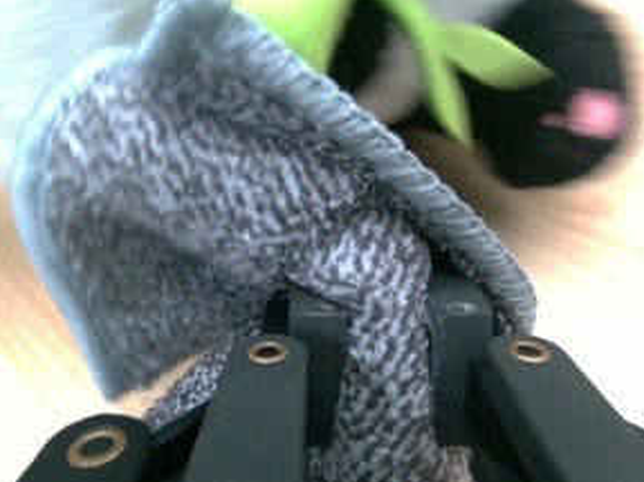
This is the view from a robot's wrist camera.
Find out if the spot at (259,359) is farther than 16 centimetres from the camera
no
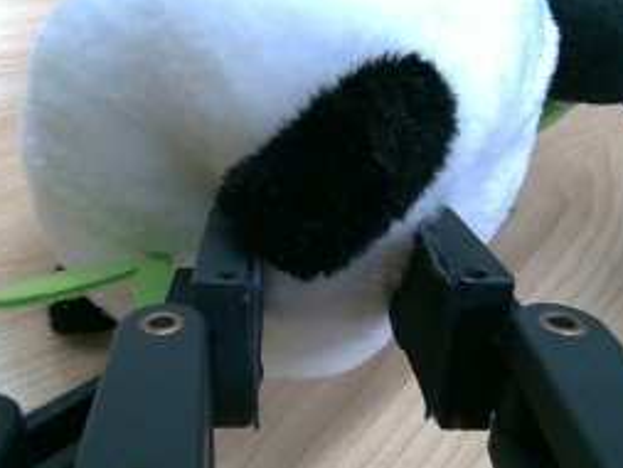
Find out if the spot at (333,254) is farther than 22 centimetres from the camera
no
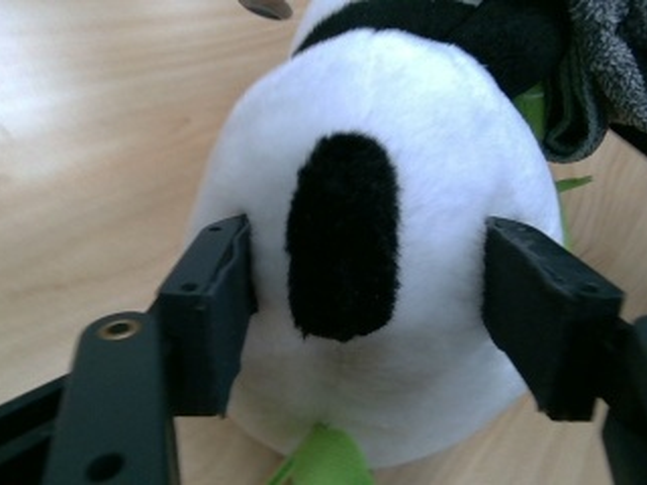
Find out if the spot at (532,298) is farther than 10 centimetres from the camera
no
